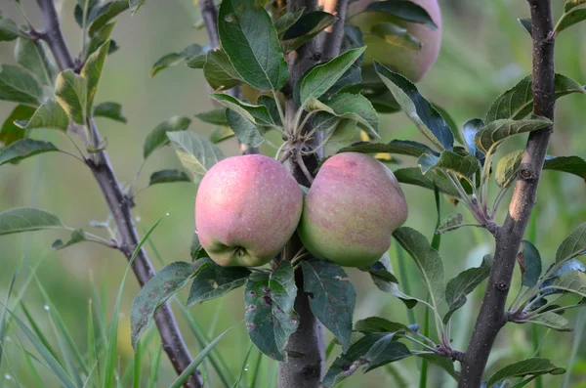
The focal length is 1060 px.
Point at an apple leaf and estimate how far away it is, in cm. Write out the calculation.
Location: (272, 310)
Edge pixels: (271, 357), (281, 263)
Size in the image = √((281 - 271)² + (357 - 263)²) = 95 px
Real size ≈ 6.0 cm
Depth = focal length · real size / size in the image = 1060 · 6.0 / 95 = 66.9 cm
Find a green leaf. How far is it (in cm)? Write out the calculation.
Location: (524, 98)
Edge pixels: (486, 113), (575, 81)
Size in the image = √((575 - 486)² + (113 - 81)²) = 95 px
Real size ≈ 6.3 cm
Depth = focal length · real size / size in the image = 1060 · 6.3 / 95 = 70.3 cm
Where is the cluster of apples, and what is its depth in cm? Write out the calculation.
Location: (281, 209)
Edge pixels: (195, 213), (406, 207)
Size in the image = √((406 - 195)² + (213 - 207)²) = 211 px
Real size ≈ 13.7 cm
Depth = focal length · real size / size in the image = 1060 · 13.7 / 211 = 68.8 cm
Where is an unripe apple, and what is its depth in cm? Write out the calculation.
Location: (352, 210)
Edge pixels: (330, 260), (373, 157)
Size in the image = √((373 - 330)² + (260 - 157)²) = 112 px
Real size ≈ 7.2 cm
Depth = focal length · real size / size in the image = 1060 · 7.2 / 112 = 68.1 cm
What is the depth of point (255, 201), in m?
0.673
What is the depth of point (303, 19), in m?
0.735
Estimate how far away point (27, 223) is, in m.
0.903
